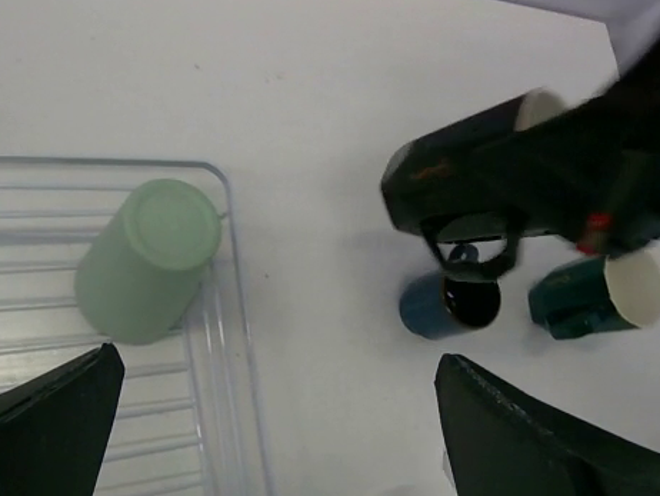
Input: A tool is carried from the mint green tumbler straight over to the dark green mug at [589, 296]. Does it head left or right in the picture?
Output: right
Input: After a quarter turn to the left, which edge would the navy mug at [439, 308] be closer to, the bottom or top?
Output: top
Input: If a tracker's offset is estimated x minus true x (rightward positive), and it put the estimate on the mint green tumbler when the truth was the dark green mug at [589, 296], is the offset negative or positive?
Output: negative
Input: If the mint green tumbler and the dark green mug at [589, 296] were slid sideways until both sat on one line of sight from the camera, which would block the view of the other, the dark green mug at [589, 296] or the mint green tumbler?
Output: the mint green tumbler
